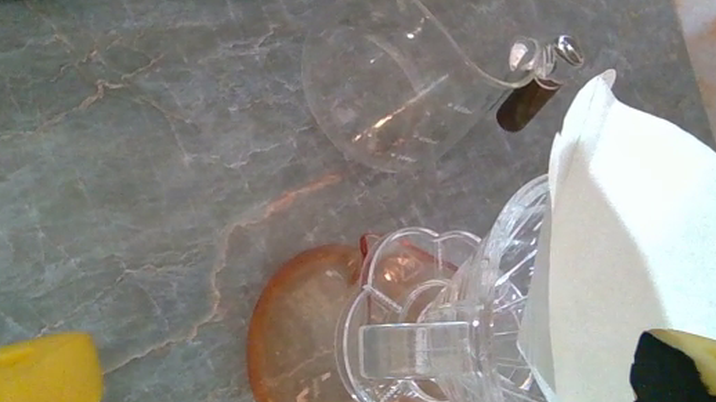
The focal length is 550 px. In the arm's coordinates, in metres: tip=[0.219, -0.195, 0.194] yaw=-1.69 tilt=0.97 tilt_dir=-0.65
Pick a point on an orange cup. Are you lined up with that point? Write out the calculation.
Orange cup: pixel (302, 357)
Where the gripper would land if lowered straight down: (121, 354)
Offset right in the image ≈ 0.088 m
Offset up in the image ≈ -0.002 m
Image right, in the arm's axes = (cos(yaw), sin(yaw)) = (cos(-1.69), sin(-1.69)) = (-0.119, -0.993)
Image up, in the arm's axes = (-sin(yaw), cos(yaw)) = (0.993, -0.119)
Move = offset right × image right + offset up × image up = 0.088 × (-0.119, -0.993) + (-0.002) × (0.993, -0.119) = (-0.012, -0.087) m
Goal = tip + move = (0.219, -0.195) + (-0.012, -0.087) = (0.207, -0.282) m
Length of the move = √((-0.012)² + (-0.087)²) = 0.088 m
Lined up (within 0.02 m)? 0.088 ≥ 0.02, so no
